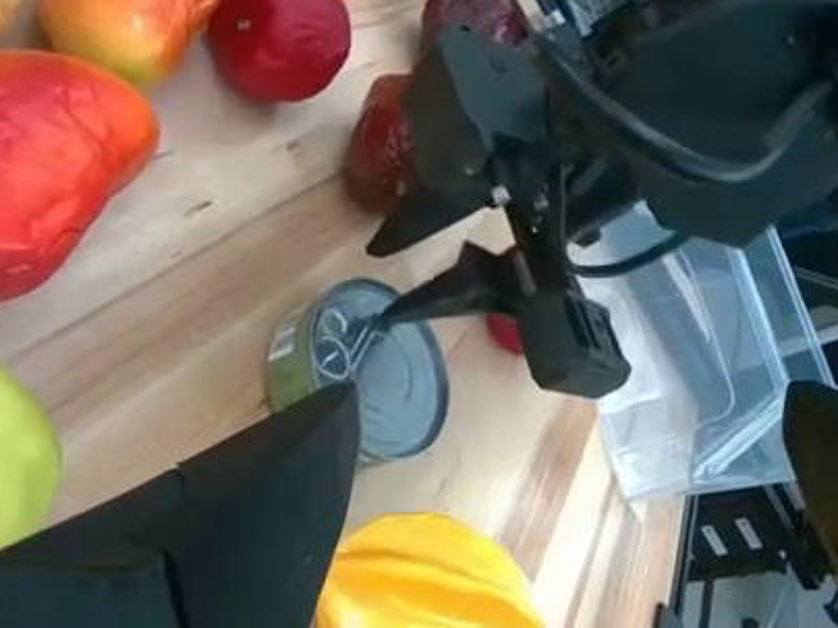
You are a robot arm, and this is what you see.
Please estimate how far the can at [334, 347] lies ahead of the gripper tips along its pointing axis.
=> Roughly 15.9 cm ahead of the tips.
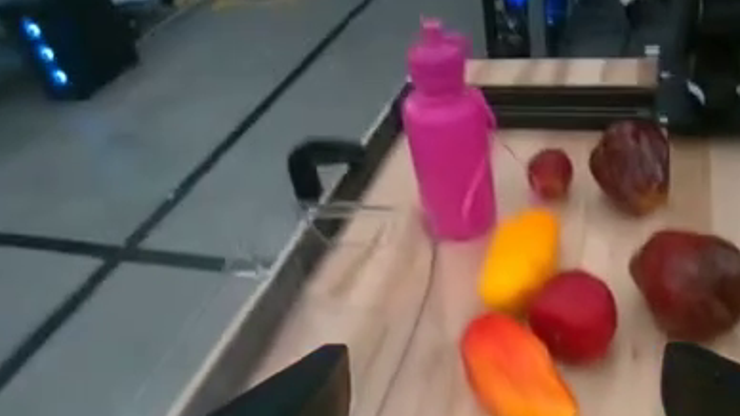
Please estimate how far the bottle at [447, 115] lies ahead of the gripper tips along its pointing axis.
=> Roughly 42.4 cm ahead of the tips.
